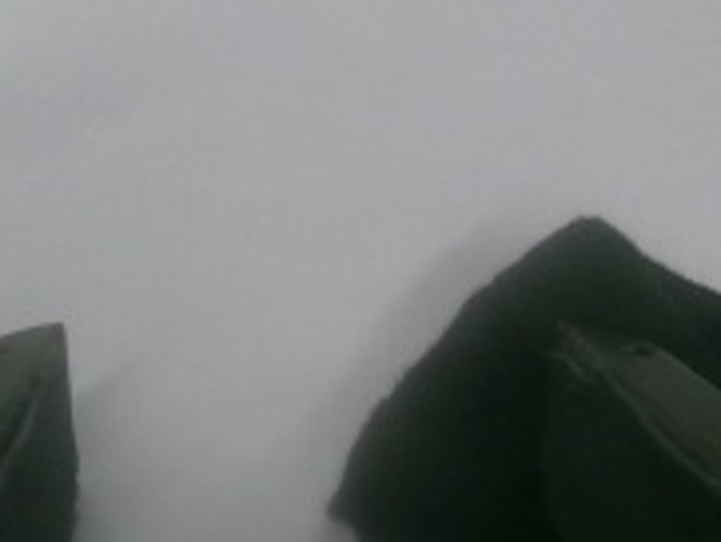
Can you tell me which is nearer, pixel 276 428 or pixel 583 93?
pixel 276 428

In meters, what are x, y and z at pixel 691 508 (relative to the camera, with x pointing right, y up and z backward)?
(0.027, -0.019, -0.074)

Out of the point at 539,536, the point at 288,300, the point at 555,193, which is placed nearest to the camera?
the point at 539,536

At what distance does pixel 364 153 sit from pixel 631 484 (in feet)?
0.239

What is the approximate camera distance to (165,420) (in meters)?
0.108

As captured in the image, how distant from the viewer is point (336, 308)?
122 millimetres

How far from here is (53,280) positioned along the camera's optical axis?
11.5 cm

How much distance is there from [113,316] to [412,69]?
0.068 meters

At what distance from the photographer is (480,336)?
10.0cm

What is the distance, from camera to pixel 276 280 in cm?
12.3

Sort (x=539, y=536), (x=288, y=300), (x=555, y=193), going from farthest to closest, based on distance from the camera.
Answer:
(x=555, y=193) > (x=288, y=300) > (x=539, y=536)

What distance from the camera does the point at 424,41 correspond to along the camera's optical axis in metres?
0.155

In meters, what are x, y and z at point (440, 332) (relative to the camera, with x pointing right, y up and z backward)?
(0.011, -0.009, -0.123)

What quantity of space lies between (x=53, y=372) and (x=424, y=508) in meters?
0.040

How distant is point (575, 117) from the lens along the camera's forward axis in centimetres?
15.2

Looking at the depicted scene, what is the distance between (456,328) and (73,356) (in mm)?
49

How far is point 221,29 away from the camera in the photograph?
0.486 ft

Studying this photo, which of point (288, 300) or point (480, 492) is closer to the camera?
point (480, 492)

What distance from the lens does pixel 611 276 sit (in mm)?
106

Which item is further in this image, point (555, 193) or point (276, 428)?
point (555, 193)

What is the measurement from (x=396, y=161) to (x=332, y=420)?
0.151ft

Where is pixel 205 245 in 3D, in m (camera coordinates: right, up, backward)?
(-0.023, 0.004, -0.124)

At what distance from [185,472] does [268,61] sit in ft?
0.239
